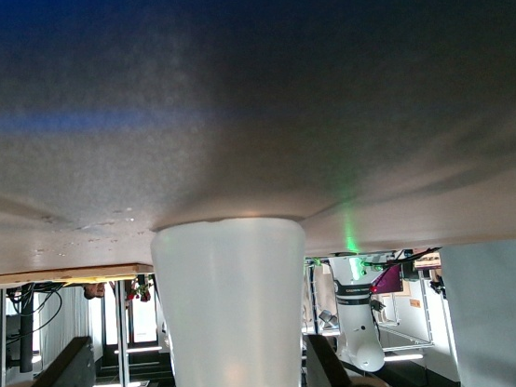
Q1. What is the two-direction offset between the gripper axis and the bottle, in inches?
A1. 0.4 right / 0.8 up

